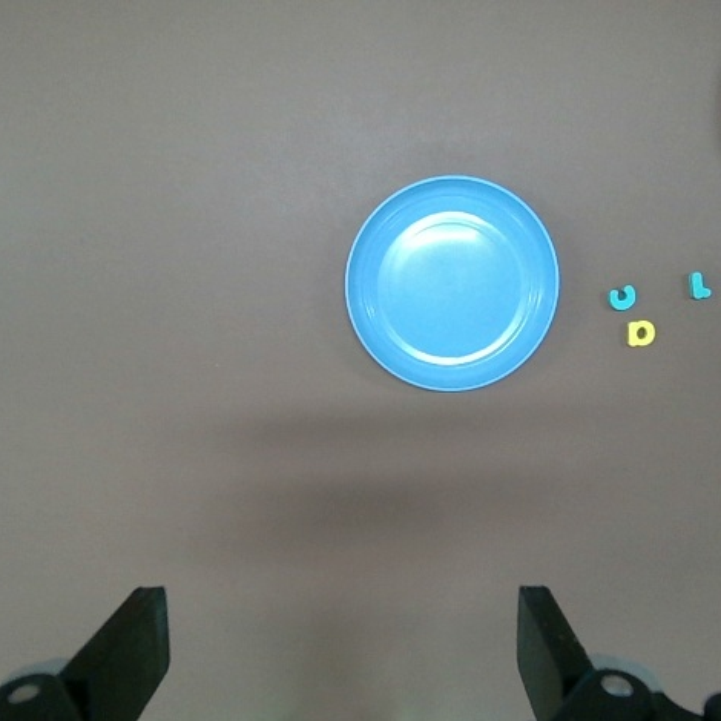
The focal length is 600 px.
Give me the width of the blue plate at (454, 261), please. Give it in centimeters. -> ~19.6 centimeters
